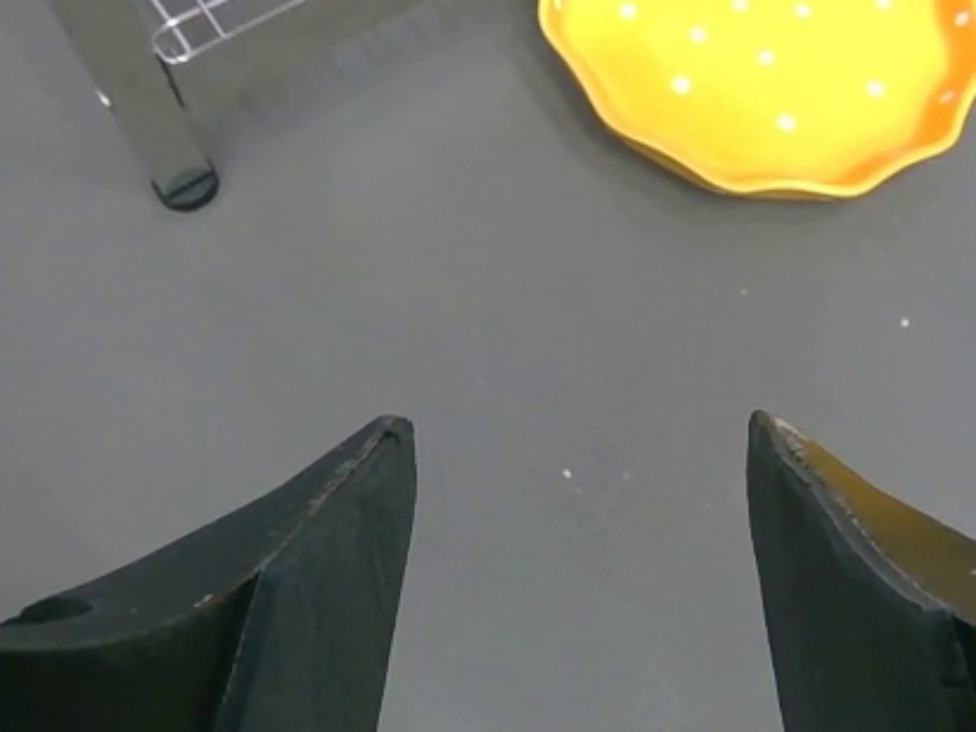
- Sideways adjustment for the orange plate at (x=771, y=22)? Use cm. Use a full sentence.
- The left/right displacement of the orange plate at (x=771, y=22) relative to the tool tip is 8.3 cm right.
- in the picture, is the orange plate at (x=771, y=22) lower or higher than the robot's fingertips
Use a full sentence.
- In the picture, the orange plate at (x=771, y=22) appears higher than the robot's fingertips.
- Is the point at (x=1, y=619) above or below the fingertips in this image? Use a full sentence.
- In the image, the point at (x=1, y=619) is below the fingertips.
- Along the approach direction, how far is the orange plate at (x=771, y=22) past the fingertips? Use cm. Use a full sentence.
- Along the tool axis, the orange plate at (x=771, y=22) sits beyond the tool tip by 27.6 cm.
